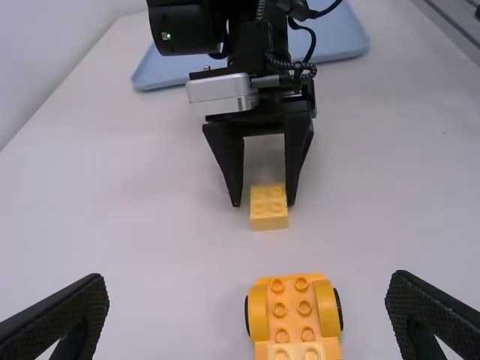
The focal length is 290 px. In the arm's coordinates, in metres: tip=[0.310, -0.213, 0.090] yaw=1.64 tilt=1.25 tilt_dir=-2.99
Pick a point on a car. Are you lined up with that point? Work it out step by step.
Car: at (292, 315)
Spot straight below the gripper: below the image
Gap right in the image ≈ 0.004 m
Gap up in the image ≈ 0.029 m
Image right, in the arm's axes = (cos(yaw), sin(yaw)) = (cos(1.64), sin(1.64)) = (-0.069, 0.998)
Image up, in the arm's axes = (-sin(yaw), cos(yaw)) = (-0.998, -0.069)
Move = gap right × image right + gap up × image up = 0.004 × (-0.069, 0.998) + 0.029 × (-0.998, -0.069) = (-0.029, 0.002) m
Target = tip + move = (0.310, -0.213) + (-0.029, 0.002) = (0.281, -0.211) m
Distance to move = √((-0.029)² + 0.002²) = 0.029 m
Lined up (within 0.02 m)? 0.029 ≥ 0.02, so no
